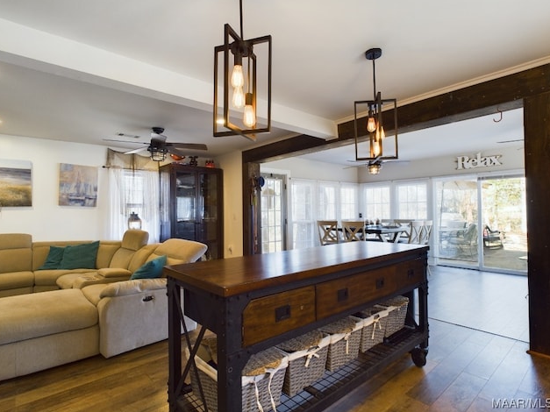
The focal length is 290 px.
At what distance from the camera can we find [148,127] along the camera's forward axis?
13.1 feet

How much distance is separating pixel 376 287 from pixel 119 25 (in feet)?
7.81

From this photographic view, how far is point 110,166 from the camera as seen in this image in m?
5.07

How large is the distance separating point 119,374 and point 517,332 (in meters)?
3.65

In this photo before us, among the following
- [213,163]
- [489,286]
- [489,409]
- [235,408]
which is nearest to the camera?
[235,408]

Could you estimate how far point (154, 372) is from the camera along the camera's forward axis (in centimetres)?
231

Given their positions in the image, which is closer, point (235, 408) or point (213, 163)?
point (235, 408)

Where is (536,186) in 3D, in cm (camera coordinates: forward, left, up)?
(243, -217, 16)

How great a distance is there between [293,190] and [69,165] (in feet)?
13.6

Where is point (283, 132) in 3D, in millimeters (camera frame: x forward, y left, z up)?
(4317, -129, 1083)

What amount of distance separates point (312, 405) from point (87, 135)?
4.64 meters

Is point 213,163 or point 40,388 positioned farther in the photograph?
point 213,163

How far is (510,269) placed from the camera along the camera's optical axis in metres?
5.53

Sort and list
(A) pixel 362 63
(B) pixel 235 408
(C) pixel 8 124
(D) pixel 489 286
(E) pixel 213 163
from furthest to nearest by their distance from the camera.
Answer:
(E) pixel 213 163
(D) pixel 489 286
(C) pixel 8 124
(A) pixel 362 63
(B) pixel 235 408

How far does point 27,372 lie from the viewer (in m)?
2.26

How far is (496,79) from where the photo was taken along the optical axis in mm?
2630

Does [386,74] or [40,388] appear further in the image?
[386,74]

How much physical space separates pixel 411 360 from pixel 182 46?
3.05 m

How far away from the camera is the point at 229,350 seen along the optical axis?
1.20m

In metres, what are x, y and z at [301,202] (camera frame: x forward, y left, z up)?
(6.64, -0.60, 0.09)

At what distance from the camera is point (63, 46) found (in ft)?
6.57

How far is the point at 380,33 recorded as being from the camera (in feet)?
6.63

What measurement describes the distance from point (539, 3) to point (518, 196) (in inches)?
189
